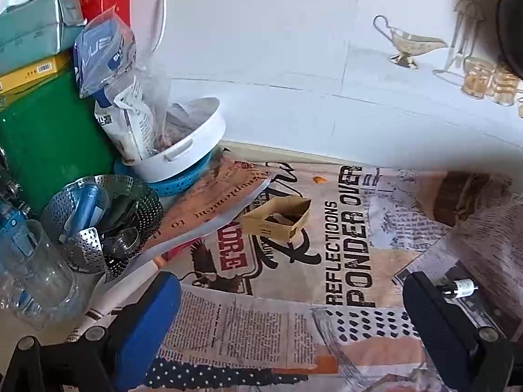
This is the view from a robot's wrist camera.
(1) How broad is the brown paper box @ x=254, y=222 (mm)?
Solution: Approximately 83 millimeters.
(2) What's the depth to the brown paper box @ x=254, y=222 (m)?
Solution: Maybe 0.418 meters.
